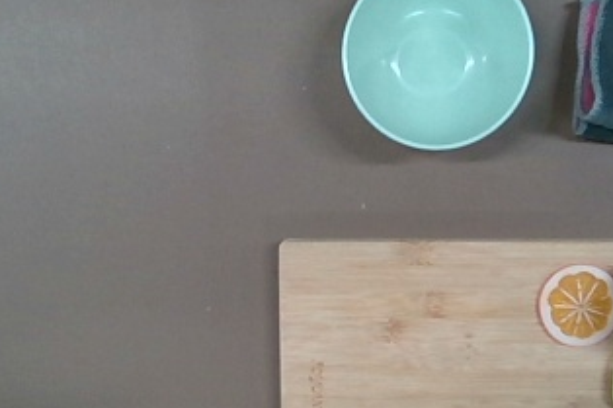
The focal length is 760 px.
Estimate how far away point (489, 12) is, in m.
0.492
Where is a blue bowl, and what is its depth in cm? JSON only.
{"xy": [436, 34], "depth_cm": 51.2}
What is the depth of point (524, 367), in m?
0.539
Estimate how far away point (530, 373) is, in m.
0.539
